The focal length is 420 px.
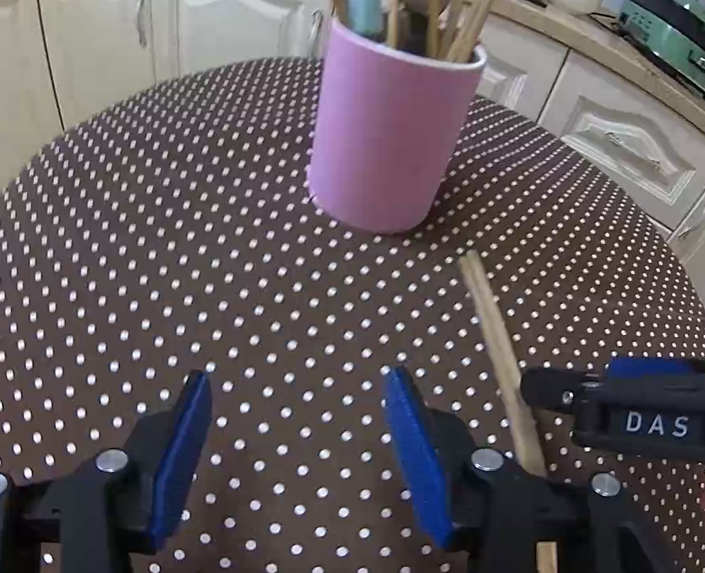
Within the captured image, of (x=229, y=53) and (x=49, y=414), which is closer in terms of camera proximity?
(x=49, y=414)

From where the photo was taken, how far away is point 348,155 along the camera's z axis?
0.210 metres

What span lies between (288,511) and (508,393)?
118 millimetres

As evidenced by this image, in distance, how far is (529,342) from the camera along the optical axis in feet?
0.722

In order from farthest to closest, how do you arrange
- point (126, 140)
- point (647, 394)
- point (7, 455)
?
1. point (126, 140)
2. point (7, 455)
3. point (647, 394)

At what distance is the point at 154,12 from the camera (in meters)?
0.681

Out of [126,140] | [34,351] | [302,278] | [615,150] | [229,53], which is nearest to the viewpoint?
[34,351]

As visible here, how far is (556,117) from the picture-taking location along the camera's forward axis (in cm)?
65.4

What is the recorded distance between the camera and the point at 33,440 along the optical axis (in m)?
0.131

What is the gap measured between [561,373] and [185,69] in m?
0.931

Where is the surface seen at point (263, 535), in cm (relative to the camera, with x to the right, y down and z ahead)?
(-3.1, 9.5, 13.7)

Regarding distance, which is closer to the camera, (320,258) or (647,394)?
(647,394)

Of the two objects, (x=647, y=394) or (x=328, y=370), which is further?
(x=328, y=370)

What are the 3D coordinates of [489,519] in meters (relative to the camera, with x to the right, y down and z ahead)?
(0.026, 0.041, 0.064)

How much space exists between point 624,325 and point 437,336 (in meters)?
0.150

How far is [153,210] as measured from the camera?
0.722 ft

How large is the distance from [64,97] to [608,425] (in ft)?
4.422

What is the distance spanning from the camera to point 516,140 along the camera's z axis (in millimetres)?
360

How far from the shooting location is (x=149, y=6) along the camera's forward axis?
26.37 inches

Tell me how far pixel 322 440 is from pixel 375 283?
0.089 meters

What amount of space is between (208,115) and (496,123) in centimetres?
26.6

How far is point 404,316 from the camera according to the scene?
0.212m

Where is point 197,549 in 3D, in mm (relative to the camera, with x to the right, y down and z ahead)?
(-54, 99, 127)
